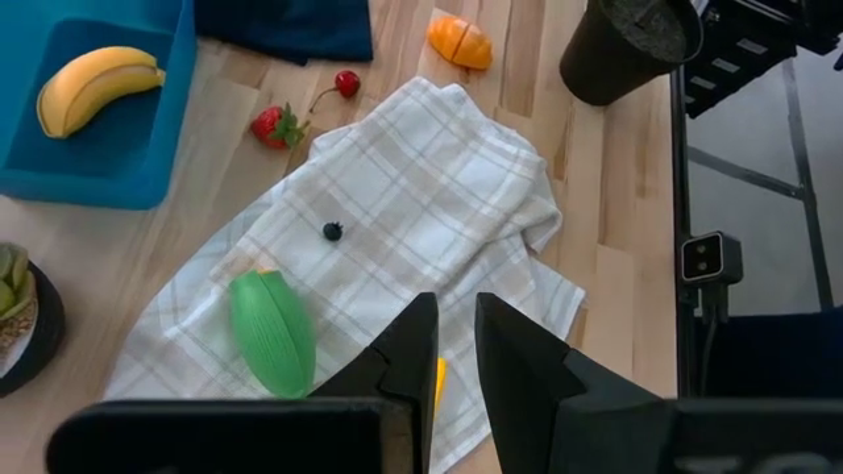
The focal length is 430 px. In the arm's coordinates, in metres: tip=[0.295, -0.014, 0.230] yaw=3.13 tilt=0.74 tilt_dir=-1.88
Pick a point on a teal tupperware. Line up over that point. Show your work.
Teal tupperware: pixel (107, 166)
Going straight down, the gripper lands at: (357, 371)
Error right in the picture ≈ -0.200 m
Error up in the picture ≈ 0.147 m
Picture right, in the arm's axes = (cos(yaw), sin(yaw)) = (cos(3.13), sin(3.13)) = (-1.000, 0.012)
Picture up, in the arm's axes = (-sin(yaw), cos(yaw)) = (-0.012, -1.000)
Move = error right · picture right + error up · picture up = -0.200 · (-1.000, 0.012) + 0.147 · (-0.012, -1.000) = (0.198, -0.149) m
New position = tip + move = (0.295, -0.014) + (0.198, -0.149) = (0.493, -0.163) m
Distance to move = √(0.198² + (-0.149)²) = 0.248 m
Lined up to begin with (within 0.02 m)? 0.248 ≥ 0.02, so no
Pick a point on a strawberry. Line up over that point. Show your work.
Strawberry: pixel (277, 129)
Going straight down, the gripper lands at: (357, 371)
Error right in the picture ≈ -0.078 m
Error up in the picture ≈ 0.189 m
Picture right, in the arm's axes = (cos(yaw), sin(yaw)) = (cos(3.13), sin(3.13)) = (-1.000, 0.012)
Picture up, in the arm's axes = (-sin(yaw), cos(yaw)) = (-0.012, -1.000)
Move = error right · picture right + error up · picture up = -0.078 · (-1.000, 0.012) + 0.189 · (-0.012, -1.000) = (0.076, -0.190) m
New position = tip + move = (0.295, -0.014) + (0.076, -0.190) = (0.371, -0.204) m
Distance to move = √(0.076² + (-0.190)²) = 0.205 m
Lined up to begin with (within 0.02 m)? 0.205 ≥ 0.02, so no
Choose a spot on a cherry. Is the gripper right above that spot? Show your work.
Cherry: pixel (347, 80)
Going straight down, the gripper lands at: (357, 371)
Error right in the picture ≈ -0.025 m
Error up in the picture ≈ 0.256 m
Picture right, in the arm's axes = (cos(yaw), sin(yaw)) = (cos(3.13), sin(3.13)) = (-1.000, 0.012)
Picture up, in the arm's axes = (-sin(yaw), cos(yaw)) = (-0.012, -1.000)
Move = error right · picture right + error up · picture up = -0.025 · (-1.000, 0.012) + 0.256 · (-0.012, -1.000) = (0.022, -0.256) m
New position = tip + move = (0.295, -0.014) + (0.022, -0.256) = (0.317, -0.270) m
Distance to move = √(0.022² + (-0.256)²) = 0.257 m
Lined up (within 0.02 m)? 0.257 ≥ 0.02, so no
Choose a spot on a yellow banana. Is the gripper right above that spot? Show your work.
Yellow banana: pixel (112, 73)
Going straight down, the gripper lands at: (357, 371)
Error right in the picture ≈ -0.198 m
Error up in the picture ≈ 0.209 m
Picture right, in the arm's axes = (cos(yaw), sin(yaw)) = (cos(3.13), sin(3.13)) = (-1.000, 0.012)
Picture up, in the arm's axes = (-sin(yaw), cos(yaw)) = (-0.012, -1.000)
Move = error right · picture right + error up · picture up = -0.198 · (-1.000, 0.012) + 0.209 · (-0.012, -1.000) = (0.195, -0.211) m
New position = tip + move = (0.295, -0.014) + (0.195, -0.211) = (0.490, -0.225) m
Distance to move = √(0.195² + (-0.211)²) = 0.287 m
Lined up (within 0.02 m)? 0.287 ≥ 0.02, so no
